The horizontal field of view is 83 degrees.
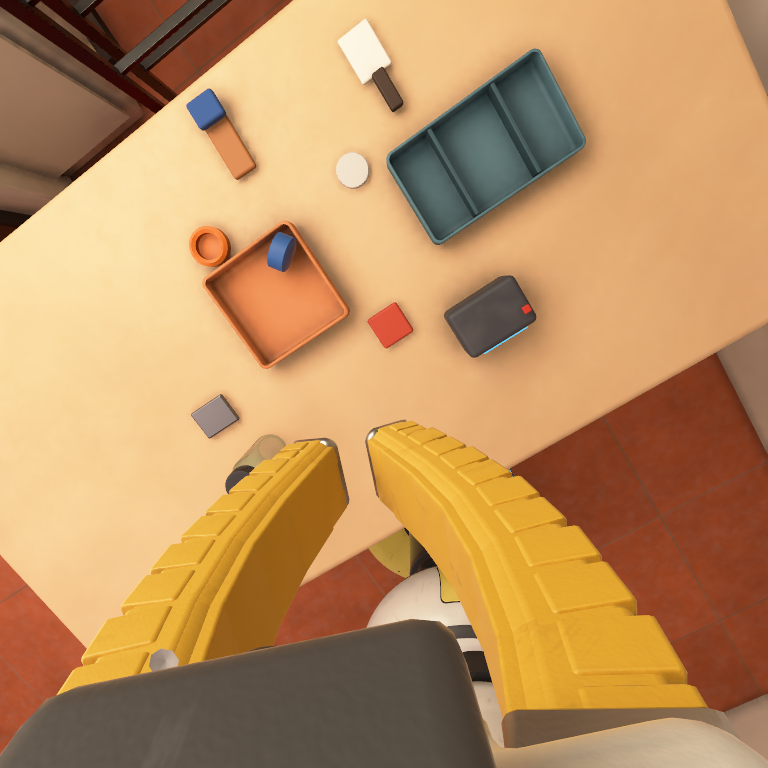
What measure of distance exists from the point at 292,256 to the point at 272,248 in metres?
0.041

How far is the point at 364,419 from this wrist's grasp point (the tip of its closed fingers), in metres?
0.496

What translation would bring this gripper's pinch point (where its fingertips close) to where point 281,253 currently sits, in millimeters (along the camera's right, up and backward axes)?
(-122, 200, -394)

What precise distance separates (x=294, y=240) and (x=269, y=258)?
42 mm

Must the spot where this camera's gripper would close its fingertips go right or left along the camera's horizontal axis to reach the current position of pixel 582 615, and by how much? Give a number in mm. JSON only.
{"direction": "right", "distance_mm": 41}

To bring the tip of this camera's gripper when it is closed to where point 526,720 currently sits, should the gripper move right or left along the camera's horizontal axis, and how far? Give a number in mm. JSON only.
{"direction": "right", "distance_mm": 27}

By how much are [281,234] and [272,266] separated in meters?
0.043

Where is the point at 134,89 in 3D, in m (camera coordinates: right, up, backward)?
(-0.512, 0.605, -0.894)

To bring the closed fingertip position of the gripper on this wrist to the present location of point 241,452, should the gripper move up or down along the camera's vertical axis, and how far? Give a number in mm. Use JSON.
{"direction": "down", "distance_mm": 76}

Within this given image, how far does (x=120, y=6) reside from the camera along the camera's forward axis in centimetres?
118.8

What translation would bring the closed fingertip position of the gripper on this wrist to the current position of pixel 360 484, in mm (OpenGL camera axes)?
(-27, -127, -520)

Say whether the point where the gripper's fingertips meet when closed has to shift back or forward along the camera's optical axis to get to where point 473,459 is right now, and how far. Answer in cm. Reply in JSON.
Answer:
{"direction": "back", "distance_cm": 4.5}

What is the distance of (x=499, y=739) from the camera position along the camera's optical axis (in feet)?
1.673

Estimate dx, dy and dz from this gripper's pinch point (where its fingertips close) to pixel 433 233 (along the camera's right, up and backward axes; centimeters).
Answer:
(7.8, 23.7, -42.7)

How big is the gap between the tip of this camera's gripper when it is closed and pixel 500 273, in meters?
0.507

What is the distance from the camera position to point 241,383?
0.656 m

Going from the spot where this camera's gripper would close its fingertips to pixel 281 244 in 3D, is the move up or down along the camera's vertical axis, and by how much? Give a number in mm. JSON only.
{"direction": "up", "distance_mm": 211}

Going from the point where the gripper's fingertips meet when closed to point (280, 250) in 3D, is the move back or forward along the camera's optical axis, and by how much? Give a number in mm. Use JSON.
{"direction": "forward", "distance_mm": 393}

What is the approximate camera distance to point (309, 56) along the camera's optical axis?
55.5cm

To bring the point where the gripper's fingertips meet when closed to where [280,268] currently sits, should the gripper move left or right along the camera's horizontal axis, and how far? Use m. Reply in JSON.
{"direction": "left", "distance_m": 0.126}
